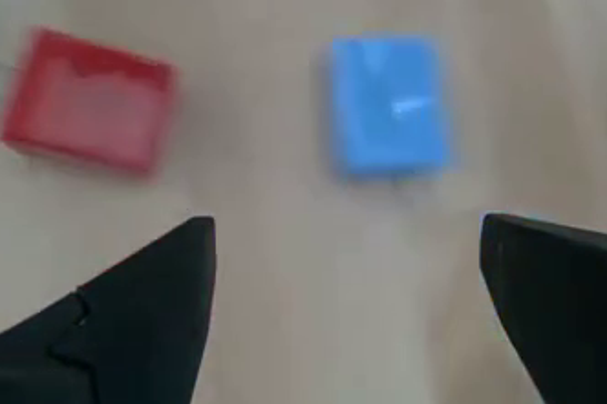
In this image, the depth of the red block located at (x=90, y=99) is roughly 22.5 cm.
The breadth of the red block located at (x=90, y=99) is about 5.9 cm.
